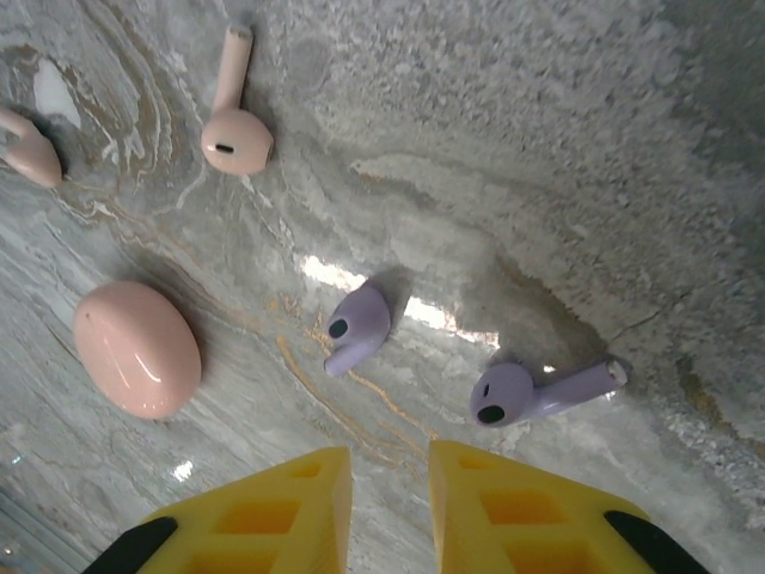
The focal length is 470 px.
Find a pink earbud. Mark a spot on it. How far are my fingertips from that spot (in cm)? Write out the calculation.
Where the fingertips would meet: pixel (389, 463), depth ≈ 9.4 cm
Pink earbud: pixel (30, 156), depth ≈ 14.9 cm
Forward = object depth - fingertip depth = 14.9 - 9.4 = 5.5 cm
Right of the fingertips ≈ -11.5 cm
Down from the fingertips ≈ -7.8 cm
Straight-line distance = √(forward² + right² + down²) = √(5.5² + (-11.5)² + (-7.8)²) = 14.9 cm
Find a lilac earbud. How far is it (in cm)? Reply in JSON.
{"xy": [360, 322], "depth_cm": 11.0}
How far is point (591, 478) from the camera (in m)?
0.11
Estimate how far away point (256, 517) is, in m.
0.07
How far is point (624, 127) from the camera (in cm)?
8.2
